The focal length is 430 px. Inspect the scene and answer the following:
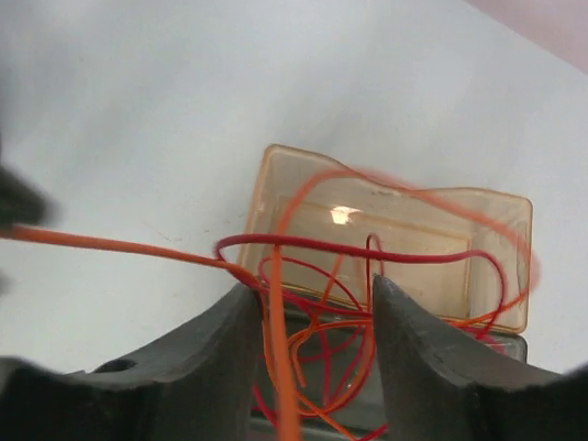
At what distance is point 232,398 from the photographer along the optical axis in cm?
10.3

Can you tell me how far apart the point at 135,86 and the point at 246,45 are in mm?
91

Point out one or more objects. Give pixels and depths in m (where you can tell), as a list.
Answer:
- cables [106, 242]
- small amber box [402, 208]: 0.288 m

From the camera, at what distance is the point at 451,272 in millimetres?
297

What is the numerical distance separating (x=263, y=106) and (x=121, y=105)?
10.5 centimetres

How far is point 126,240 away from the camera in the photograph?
297 millimetres

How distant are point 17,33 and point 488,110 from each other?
37.1cm

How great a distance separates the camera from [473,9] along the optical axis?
14.63 inches

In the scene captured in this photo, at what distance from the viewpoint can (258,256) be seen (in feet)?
0.953

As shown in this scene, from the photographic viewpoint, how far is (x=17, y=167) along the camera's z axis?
311mm

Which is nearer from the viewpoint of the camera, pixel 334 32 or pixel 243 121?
pixel 243 121

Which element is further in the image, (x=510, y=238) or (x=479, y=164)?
(x=479, y=164)

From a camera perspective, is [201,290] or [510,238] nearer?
[510,238]

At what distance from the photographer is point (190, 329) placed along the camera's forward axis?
0.098m

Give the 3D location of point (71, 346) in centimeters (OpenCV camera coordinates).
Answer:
(-14.0, 8.0, 27.5)

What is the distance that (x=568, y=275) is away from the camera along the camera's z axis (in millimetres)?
300

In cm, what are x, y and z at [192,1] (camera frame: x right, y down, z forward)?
(-8.2, -17.7, 35.9)

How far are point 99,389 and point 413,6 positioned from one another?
40.1 centimetres
